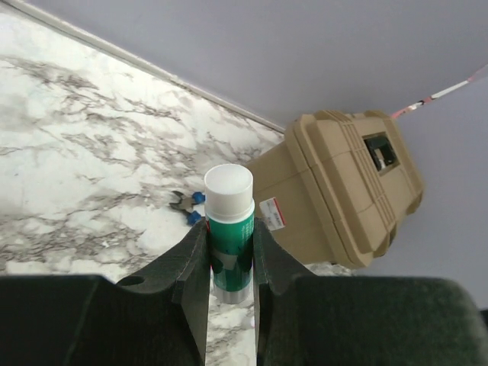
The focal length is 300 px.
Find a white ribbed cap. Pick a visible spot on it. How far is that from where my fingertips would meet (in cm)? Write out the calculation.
Where the fingertips would meet: pixel (232, 224), depth ≈ 14.9 cm
White ribbed cap: pixel (227, 181), depth ≈ 10.7 cm
Forward = object depth - fingertip depth = 10.7 - 14.9 = -4.2 cm
Right of the fingertips ≈ 0.0 cm
Down from the fingertips ≈ -2.1 cm
Straight-line distance = sqrt(forward^2 + right^2 + down^2) = sqrt((-4.2)^2 + 0.0^2 + (-2.1)^2) = 4.7 cm
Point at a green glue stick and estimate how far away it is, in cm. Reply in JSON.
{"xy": [229, 202], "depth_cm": 10.5}
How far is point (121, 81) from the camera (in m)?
0.48
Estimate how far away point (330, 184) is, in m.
0.44
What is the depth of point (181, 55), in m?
0.54
